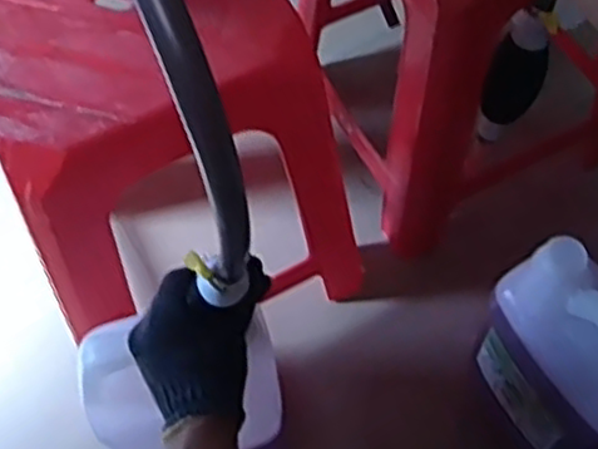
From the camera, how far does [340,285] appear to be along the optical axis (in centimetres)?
104.1

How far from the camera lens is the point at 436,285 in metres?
1.07

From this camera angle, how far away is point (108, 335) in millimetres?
728

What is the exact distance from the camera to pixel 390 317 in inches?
41.46

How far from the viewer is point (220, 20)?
2.189ft

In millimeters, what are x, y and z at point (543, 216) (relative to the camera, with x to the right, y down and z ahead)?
(303, -12, 982)

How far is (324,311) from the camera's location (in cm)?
105.2

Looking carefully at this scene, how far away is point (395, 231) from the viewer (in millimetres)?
1078

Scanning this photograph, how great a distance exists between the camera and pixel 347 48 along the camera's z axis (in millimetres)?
1200

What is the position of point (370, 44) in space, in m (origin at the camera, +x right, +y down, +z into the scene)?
(0.109, -0.274, 1.190)

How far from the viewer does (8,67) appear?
68.0cm

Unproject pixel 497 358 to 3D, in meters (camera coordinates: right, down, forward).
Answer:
(0.211, 0.139, 0.860)
